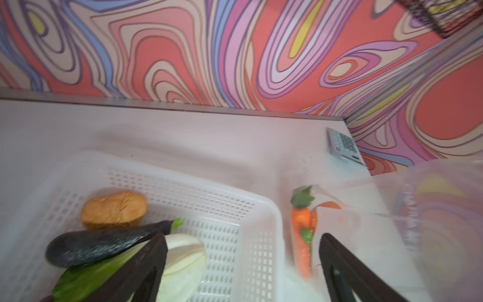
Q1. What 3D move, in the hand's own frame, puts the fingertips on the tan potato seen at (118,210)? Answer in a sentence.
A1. The fingertips will meet the tan potato seen at (118,210) after a gripper-frame move of 19.1cm to the left, 11.0cm down and 13.5cm forward.

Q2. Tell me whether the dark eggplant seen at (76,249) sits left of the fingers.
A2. yes

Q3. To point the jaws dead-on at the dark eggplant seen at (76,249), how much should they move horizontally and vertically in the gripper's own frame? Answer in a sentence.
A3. To center the dark eggplant seen at (76,249) on the tool axis, the gripper moves 21.6cm to the left and 12.0cm down.

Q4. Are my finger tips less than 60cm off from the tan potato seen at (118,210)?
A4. yes

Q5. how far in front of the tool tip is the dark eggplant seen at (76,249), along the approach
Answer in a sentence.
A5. The axial distance from the jaws to the dark eggplant seen at (76,249) is 8.2cm.

